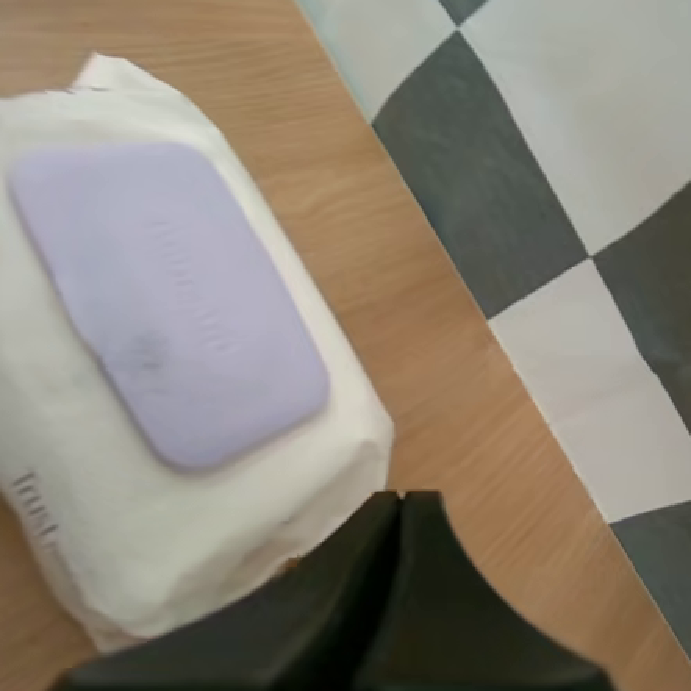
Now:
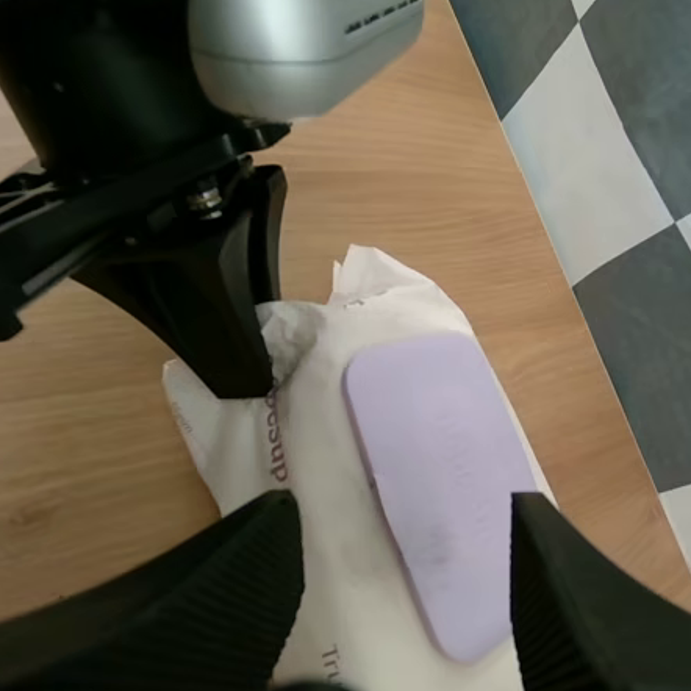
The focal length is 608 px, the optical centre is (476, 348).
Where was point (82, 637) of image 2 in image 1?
on the gripper
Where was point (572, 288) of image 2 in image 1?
[371, 123]
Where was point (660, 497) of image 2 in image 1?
[489, 324]
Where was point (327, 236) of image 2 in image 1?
[37, 73]
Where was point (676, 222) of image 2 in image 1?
[458, 28]
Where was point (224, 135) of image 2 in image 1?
out of view
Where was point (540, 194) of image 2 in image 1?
[319, 22]
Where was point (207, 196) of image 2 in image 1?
out of view
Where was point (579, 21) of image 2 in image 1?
out of view
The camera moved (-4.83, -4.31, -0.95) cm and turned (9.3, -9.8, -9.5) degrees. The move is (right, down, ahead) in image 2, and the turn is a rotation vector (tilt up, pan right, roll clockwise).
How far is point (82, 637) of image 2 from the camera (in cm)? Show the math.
In image 1: it moves with the camera, so can't triangulate
Depth by eye: about 6.8 cm
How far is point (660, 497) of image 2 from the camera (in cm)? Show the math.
In image 1: (489, 324)
Lens distortion: small
With the camera's turn undone = (489, 324) rotated by (-9.3, 9.8, 9.5) degrees = (590, 435)
Shift in x = 590 - 660 = -70 px
Pixels from centre = 590 - 476 = 114 px
Depth = (focal length * move right - pixels from centre * move ahead) / shift = (608 * (-4.83) - 114 * (-0.95)) / (-70) = (-2936.64 - (-108.3)) / (-70) = -2828.34 / (-70) = 40.4 cm
